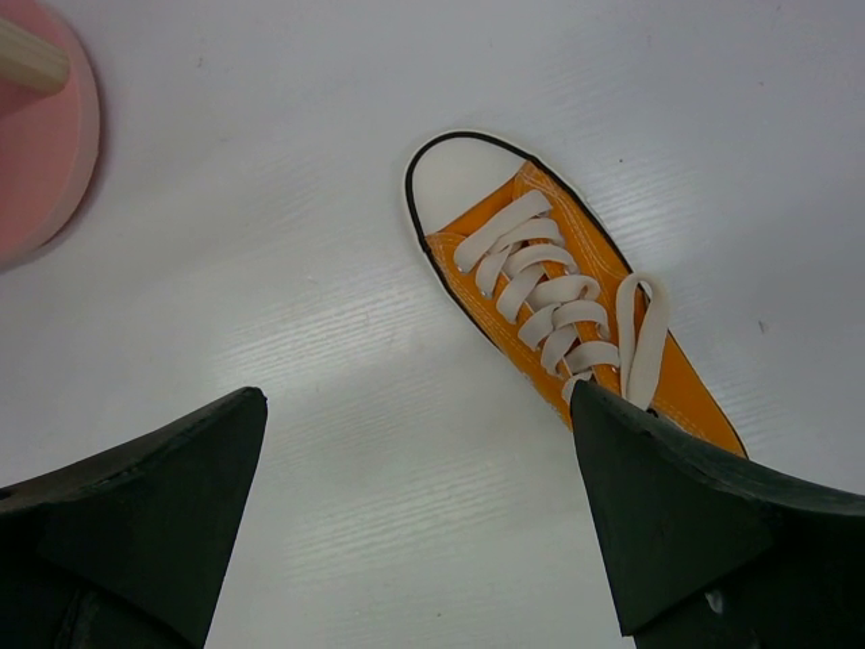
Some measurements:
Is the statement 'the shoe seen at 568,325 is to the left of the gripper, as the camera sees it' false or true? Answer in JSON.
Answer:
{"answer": "false"}
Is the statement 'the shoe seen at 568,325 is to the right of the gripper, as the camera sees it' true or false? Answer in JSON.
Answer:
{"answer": "true"}
